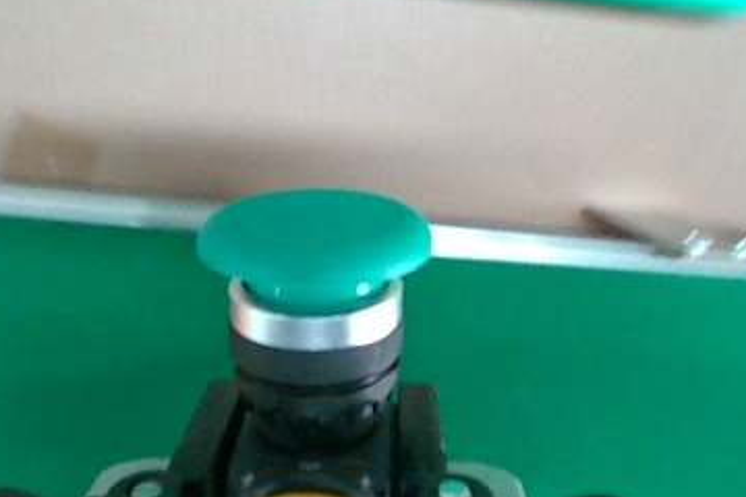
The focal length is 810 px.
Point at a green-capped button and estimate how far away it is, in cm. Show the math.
Location: (311, 251)
Edges: (197, 252), (429, 252)
Apparent span = 429 - 197 = 232 px
Actual span ≈ 3.9 cm
Distance from the camera = focal length · actual span / apparent span = 810 · 3.9 / 232 = 13.6 cm
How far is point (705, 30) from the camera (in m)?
0.29
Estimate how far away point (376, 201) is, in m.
0.15
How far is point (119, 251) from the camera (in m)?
0.21
